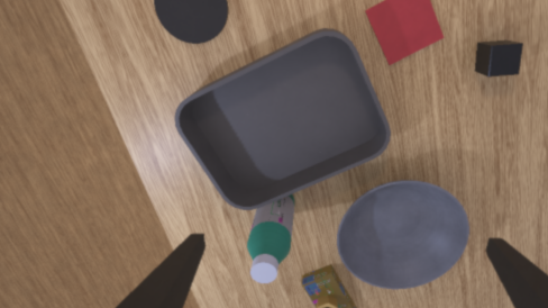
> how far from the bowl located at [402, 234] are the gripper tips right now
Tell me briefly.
44.5 cm away.
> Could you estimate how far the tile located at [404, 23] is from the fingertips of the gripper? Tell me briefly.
Estimated at 35.0 cm.
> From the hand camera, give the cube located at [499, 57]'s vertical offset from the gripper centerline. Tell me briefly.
I'd say 0.4 cm up.
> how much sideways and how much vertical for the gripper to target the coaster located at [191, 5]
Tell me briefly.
Move 16.7 cm left and 6.2 cm up.
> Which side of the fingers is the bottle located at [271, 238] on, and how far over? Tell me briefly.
6.8 cm left, approximately.
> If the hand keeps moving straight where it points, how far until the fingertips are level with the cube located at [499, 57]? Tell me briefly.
30.3 cm ahead.
